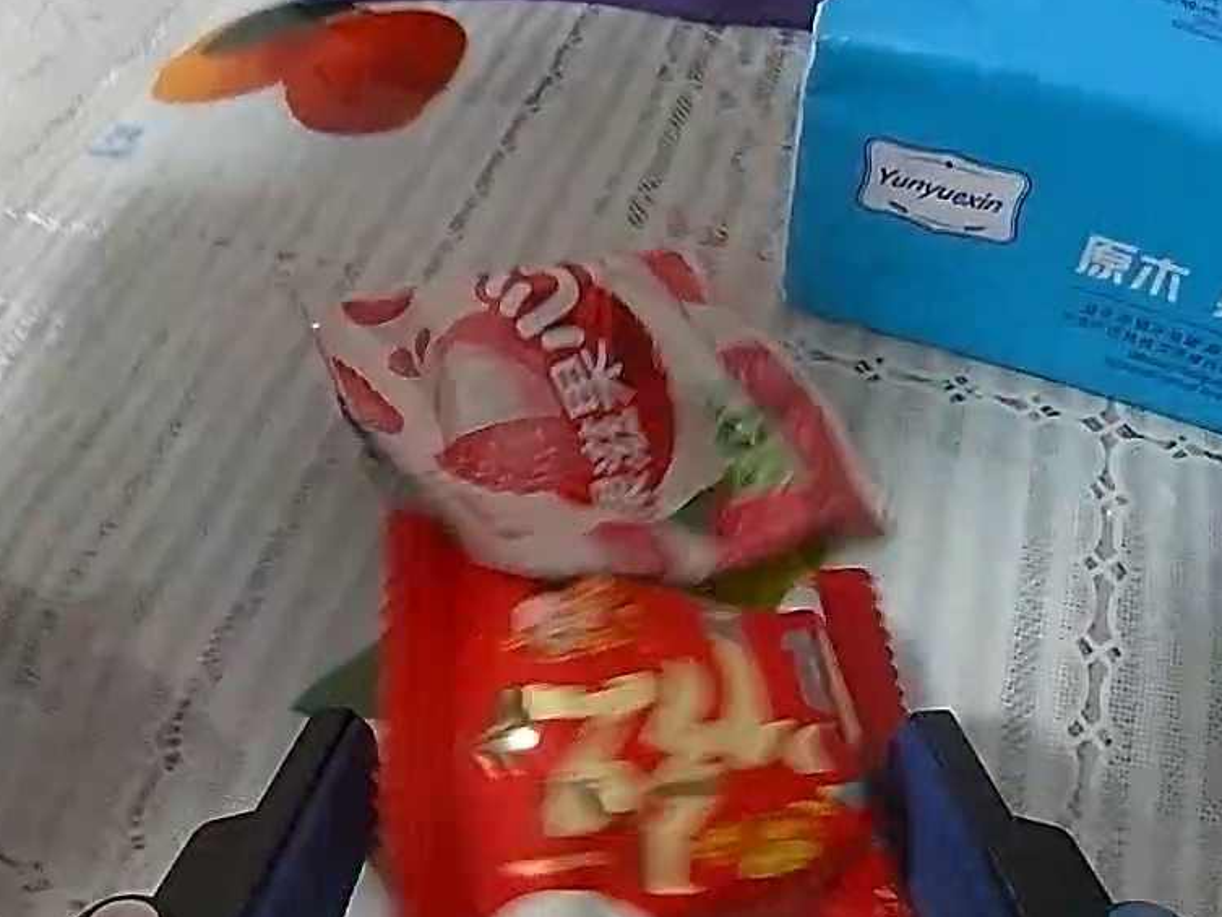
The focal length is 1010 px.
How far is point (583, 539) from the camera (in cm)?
12.4
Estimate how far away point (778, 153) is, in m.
0.192
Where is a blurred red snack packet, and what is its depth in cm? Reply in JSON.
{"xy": [646, 797], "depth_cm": 9.9}
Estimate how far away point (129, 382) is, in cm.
16.8
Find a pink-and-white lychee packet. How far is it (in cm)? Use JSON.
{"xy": [581, 424], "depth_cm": 13.2}
